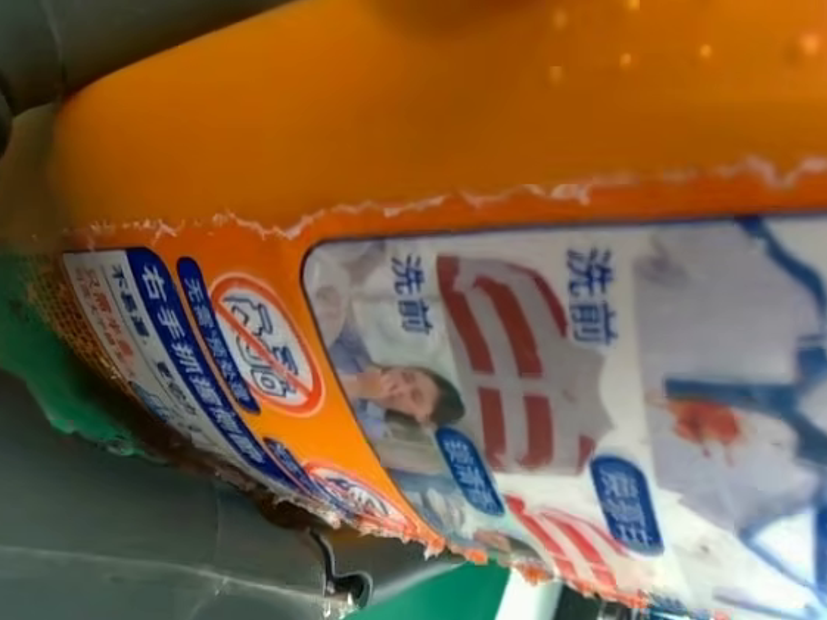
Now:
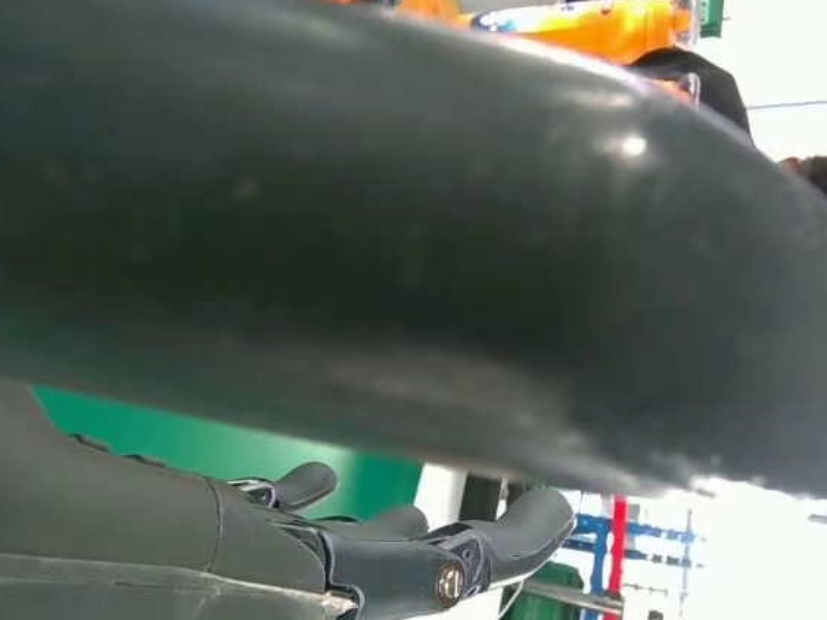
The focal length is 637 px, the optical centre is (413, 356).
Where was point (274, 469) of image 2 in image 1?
hidden
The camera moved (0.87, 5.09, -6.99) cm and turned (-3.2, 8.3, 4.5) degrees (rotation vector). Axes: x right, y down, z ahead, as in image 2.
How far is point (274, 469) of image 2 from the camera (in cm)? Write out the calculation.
In image 1: hidden, so can't triangulate
Estimated depth ~ 53.8 cm
